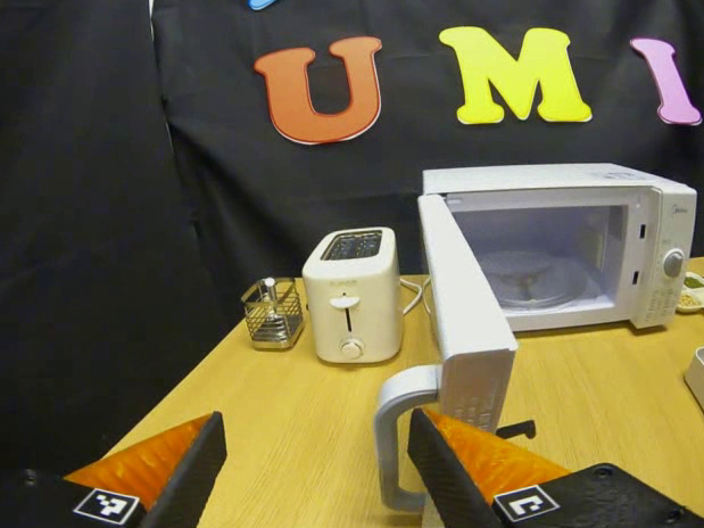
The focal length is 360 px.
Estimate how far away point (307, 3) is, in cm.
69.9
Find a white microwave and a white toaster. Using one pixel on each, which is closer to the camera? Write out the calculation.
White microwave: pixel (572, 229), depth ~ 55.2 cm
White toaster: pixel (350, 272), depth ~ 44.9 cm
Comparison: 44.9 < 55.2
Closer to the camera: white toaster
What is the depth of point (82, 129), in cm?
60.1
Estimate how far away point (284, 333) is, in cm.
55.1
